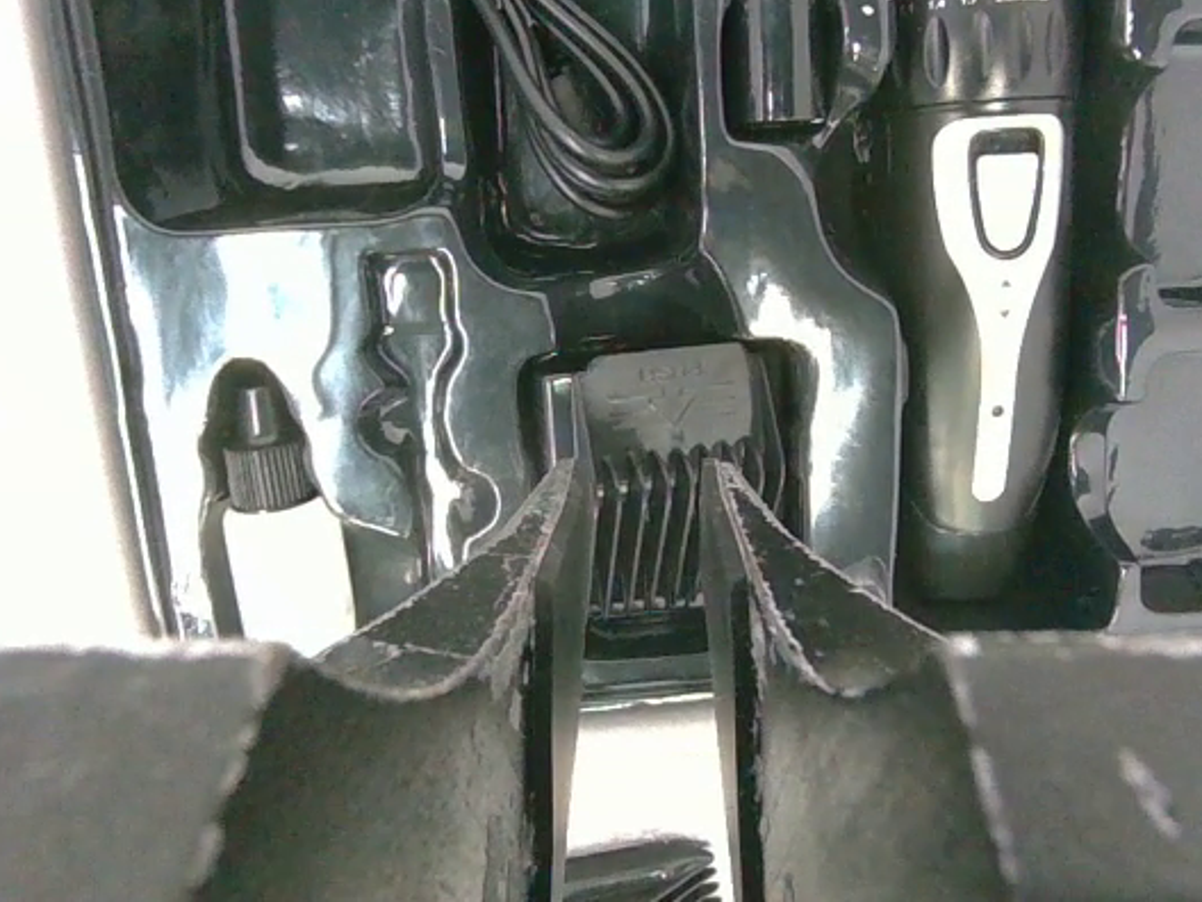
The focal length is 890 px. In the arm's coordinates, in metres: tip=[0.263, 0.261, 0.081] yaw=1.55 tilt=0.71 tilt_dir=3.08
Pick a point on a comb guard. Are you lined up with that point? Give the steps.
Comb guard: at (659, 413)
Going straight down, the gripper lands at: (643, 450)
Error right in the image ~ 0.003 m
Error up in the image ~ 0.006 m
Image right, in the arm's axes = (cos(yaw), sin(yaw)) = (cos(1.55), sin(1.55)) = (0.021, 1.000)
Image up, in the arm's axes = (-sin(yaw), cos(yaw)) = (-1.000, 0.021)
Move = error right * image right + error up * image up = 0.003 * (0.021, 1.000) + 0.006 * (-1.000, 0.021) = (-0.006, 0.003) m
New position = tip + move = (0.263, 0.261) + (-0.006, 0.003) = (0.257, 0.264) m
Distance to move = sqrt((-0.006)**2 + 0.003**2) = 0.007 m
Lined up (within 0.02 m)? 0.007 < 0.02, so yes
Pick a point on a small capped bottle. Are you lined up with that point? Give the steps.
Small capped bottle: at (258, 447)
Going straight down, the gripper lands at: (643, 450)
Error right in the image ~ -0.070 m
Error up in the image ~ 0.003 m
Image right, in the arm's axes = (cos(yaw), sin(yaw)) = (cos(1.55), sin(1.55)) = (0.021, 1.000)
Image up, in the arm's axes = (-sin(yaw), cos(yaw)) = (-1.000, 0.021)
Move = error right * image right + error up * image up = -0.070 * (0.021, 1.000) + 0.003 * (-1.000, 0.021) = (-0.004, -0.070) m
New position = tip + move = (0.263, 0.261) + (-0.004, -0.070) = (0.259, 0.191) m
Distance to move = sqrt((-0.004)**2 + (-0.070)**2) = 0.070 m
Lined up (within 0.02 m)? 0.070 >= 0.02, so no
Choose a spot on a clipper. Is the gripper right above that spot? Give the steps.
Clipper: at (993, 265)
Going straight down, the gripper lands at: (643, 450)
Error right in the image ~ 0.065 m
Error up in the image ~ 0.034 m
Image right, in the arm's axes = (cos(yaw), sin(yaw)) = (cos(1.55), sin(1.55)) = (0.021, 1.000)
Image up, in the arm's axes = (-sin(yaw), cos(yaw)) = (-1.000, 0.021)
Move = error right * image right + error up * image up = 0.065 * (0.021, 1.000) + 0.034 * (-1.000, 0.021) = (-0.033, 0.066) m
New position = tip + move = (0.263, 0.261) + (-0.033, 0.066) = (0.230, 0.327) m
Distance to move = sqrt((-0.033)**2 + 0.066**2) = 0.074 m
Lined up (within 0.02 m)? 0.074 >= 0.02, so no
